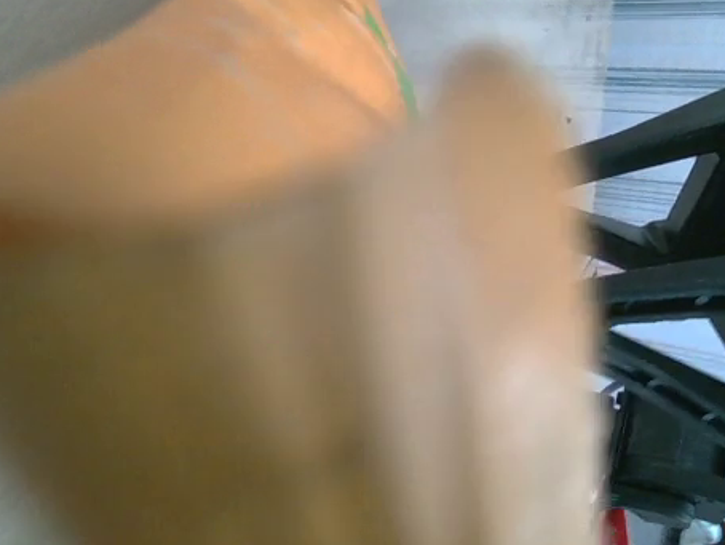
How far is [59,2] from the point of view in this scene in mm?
112

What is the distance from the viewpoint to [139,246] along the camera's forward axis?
101 mm

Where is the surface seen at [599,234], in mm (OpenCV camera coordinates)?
(74, -12, 193)

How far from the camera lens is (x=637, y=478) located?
1.273 feet

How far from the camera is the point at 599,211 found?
703mm

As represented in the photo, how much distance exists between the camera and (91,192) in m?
0.102

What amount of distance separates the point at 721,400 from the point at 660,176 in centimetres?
58.6

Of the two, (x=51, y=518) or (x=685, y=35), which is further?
(x=685, y=35)

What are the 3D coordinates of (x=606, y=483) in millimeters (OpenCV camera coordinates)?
(157, 135, 400)

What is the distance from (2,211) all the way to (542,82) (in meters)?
0.363

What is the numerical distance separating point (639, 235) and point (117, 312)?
157 millimetres

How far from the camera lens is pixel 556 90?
1.416ft

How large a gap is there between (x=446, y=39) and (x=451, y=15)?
0.034 ft

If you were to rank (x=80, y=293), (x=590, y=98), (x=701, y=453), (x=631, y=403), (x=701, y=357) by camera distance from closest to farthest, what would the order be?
1. (x=80, y=293)
2. (x=701, y=453)
3. (x=631, y=403)
4. (x=590, y=98)
5. (x=701, y=357)

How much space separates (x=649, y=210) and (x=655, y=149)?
1.859 feet

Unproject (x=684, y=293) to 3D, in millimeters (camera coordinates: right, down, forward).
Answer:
(66, 4, 125)

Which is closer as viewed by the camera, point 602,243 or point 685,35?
point 602,243

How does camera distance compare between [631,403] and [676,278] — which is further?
[631,403]

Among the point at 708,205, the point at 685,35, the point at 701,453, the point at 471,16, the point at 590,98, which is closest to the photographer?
the point at 708,205

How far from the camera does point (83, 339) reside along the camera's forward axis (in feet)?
0.329

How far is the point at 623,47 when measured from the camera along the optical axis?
24.82 inches

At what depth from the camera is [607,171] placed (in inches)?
6.55
